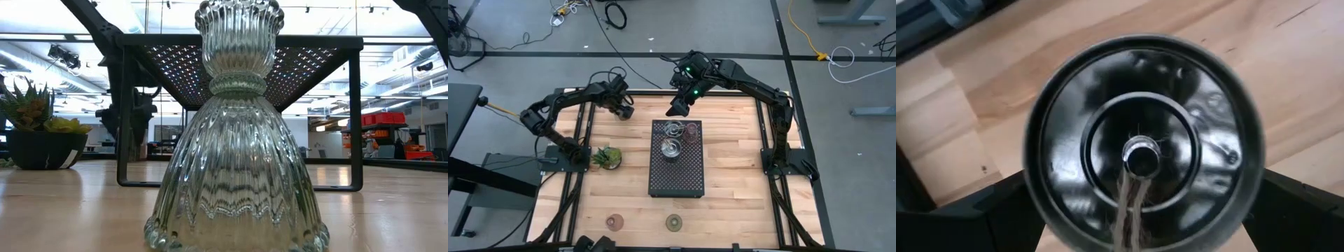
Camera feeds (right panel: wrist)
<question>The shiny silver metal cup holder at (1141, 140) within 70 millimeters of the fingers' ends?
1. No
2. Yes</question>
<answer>2.</answer>
